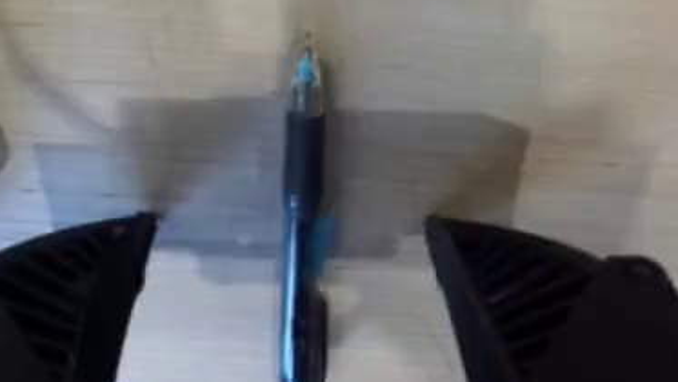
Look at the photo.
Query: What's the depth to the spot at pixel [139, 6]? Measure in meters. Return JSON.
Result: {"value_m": 0.169}
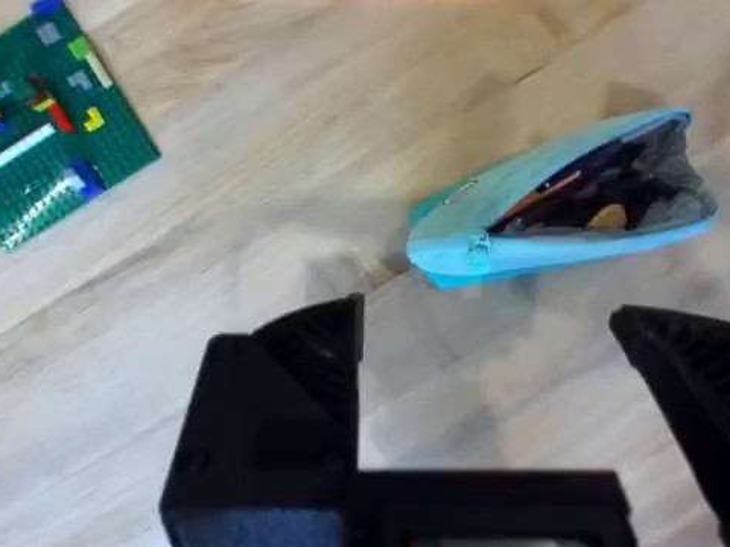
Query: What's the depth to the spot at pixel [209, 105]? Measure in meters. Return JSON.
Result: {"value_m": 0.486}
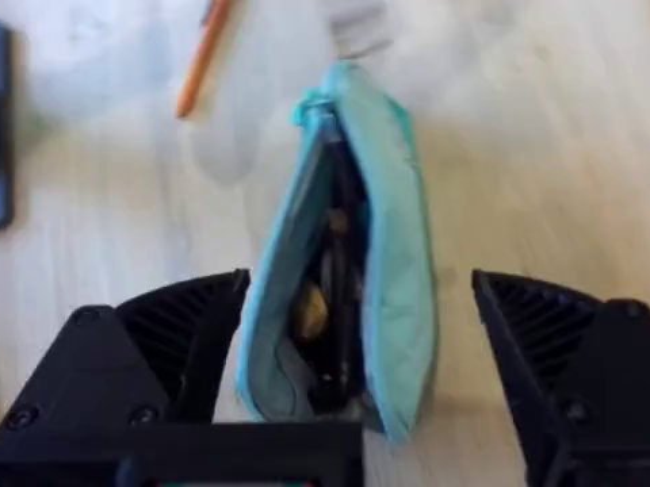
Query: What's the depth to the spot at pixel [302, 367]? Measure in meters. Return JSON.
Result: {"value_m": 0.305}
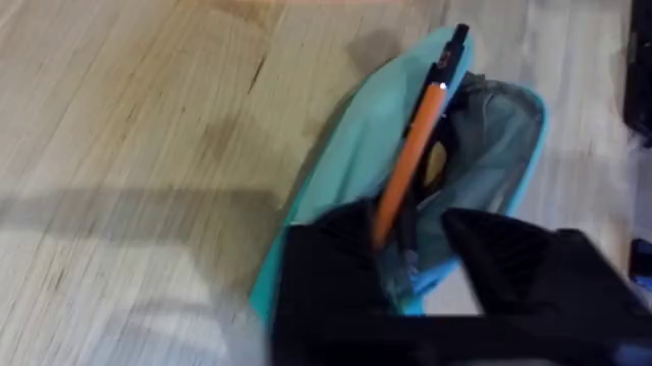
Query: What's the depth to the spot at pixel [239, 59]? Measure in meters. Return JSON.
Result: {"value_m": 0.264}
